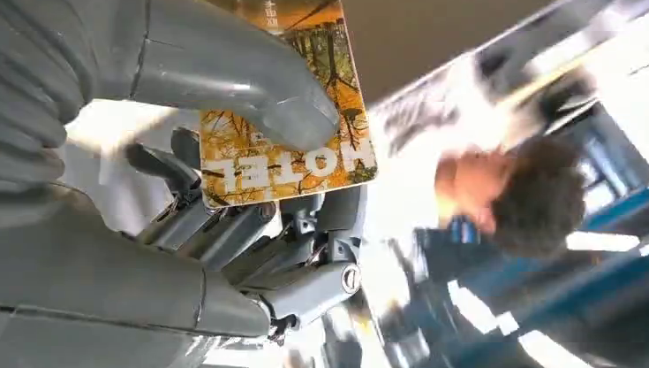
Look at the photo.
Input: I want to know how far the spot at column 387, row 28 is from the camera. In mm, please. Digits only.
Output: 298
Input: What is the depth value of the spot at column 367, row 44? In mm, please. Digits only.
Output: 298
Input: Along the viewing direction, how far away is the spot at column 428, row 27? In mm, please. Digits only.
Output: 288
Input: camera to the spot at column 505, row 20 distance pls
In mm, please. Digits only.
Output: 273
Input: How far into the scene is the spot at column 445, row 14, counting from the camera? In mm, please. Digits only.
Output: 288
